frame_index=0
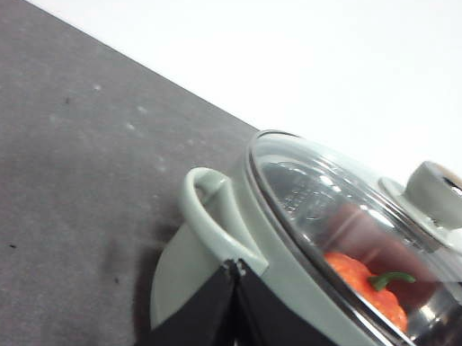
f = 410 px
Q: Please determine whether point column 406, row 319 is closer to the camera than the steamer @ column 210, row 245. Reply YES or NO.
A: NO
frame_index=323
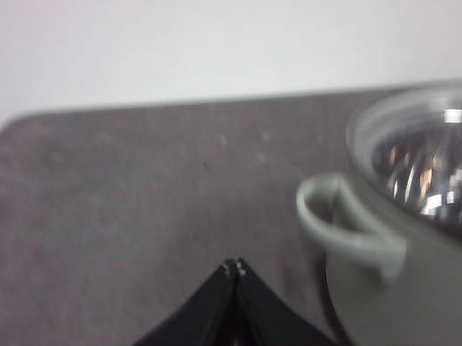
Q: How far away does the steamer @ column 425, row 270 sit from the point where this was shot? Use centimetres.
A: around 18.8 cm
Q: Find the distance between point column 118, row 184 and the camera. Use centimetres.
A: around 51.7 cm
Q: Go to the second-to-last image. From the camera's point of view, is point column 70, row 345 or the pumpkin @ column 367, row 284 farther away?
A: the pumpkin @ column 367, row 284
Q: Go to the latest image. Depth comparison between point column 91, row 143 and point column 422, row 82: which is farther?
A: point column 422, row 82
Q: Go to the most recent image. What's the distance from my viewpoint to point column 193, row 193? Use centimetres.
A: around 48.9 cm
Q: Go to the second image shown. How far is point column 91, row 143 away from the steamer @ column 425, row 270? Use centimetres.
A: around 55.0 cm
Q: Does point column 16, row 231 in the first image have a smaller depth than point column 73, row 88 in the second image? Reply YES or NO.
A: YES
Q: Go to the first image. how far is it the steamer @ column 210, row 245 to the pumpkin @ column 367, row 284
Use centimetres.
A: around 16.1 cm
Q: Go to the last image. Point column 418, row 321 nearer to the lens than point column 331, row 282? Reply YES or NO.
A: YES
